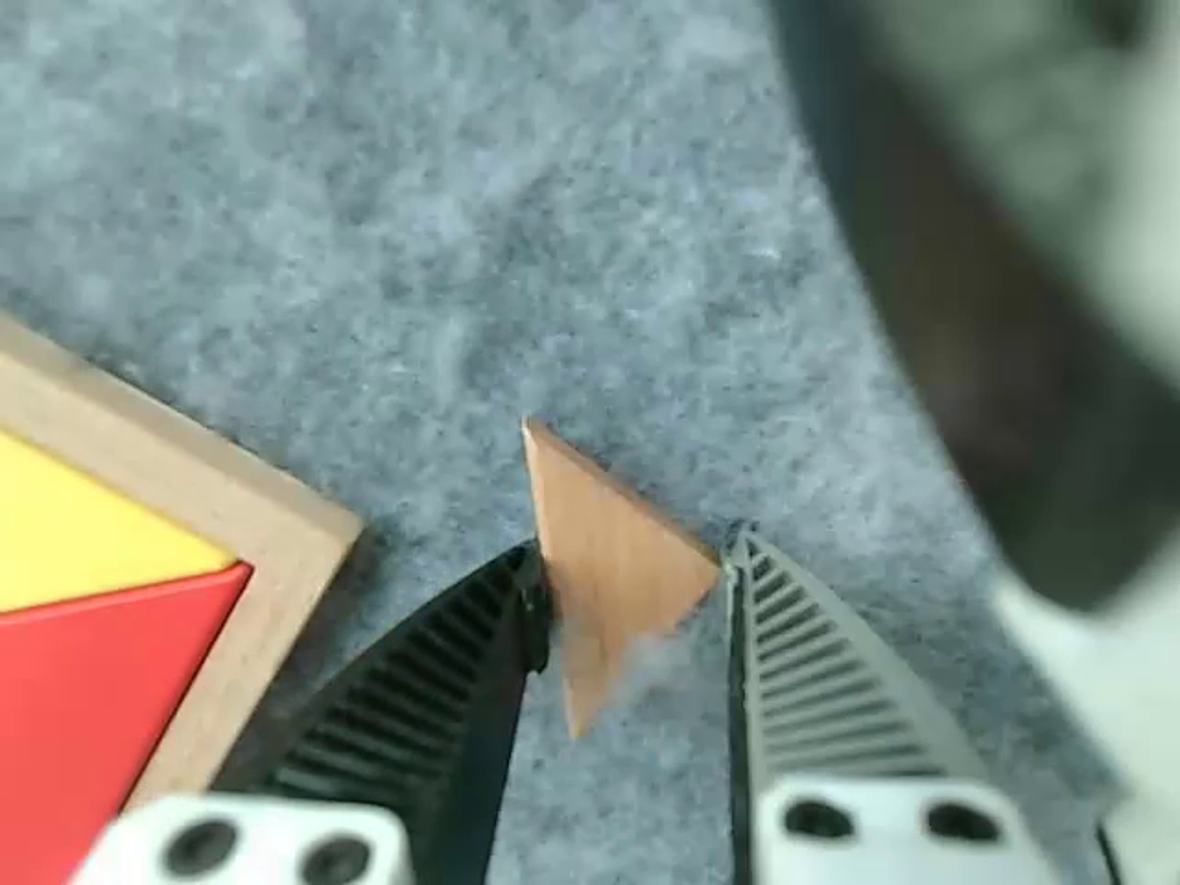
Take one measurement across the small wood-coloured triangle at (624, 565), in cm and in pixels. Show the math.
True size ≈ 2.3 cm
Edges: (550, 578), (710, 552)
Apparent size = sqrt((710 - 550)^2 + (578 - 552)^2) = 162 px
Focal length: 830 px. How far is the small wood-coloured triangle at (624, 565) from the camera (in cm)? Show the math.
Distance from the camera = focal length * true size / apparent size = 830 * 2.3 / 162 = 11.8 cm
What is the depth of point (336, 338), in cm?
11.3
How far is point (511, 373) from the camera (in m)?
0.11
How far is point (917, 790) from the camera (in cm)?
7.5
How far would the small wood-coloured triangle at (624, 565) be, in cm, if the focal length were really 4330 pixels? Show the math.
Distance from the camera = focal length * true size / apparent size = 4330 * 2.3 / 162 = 61.5 cm
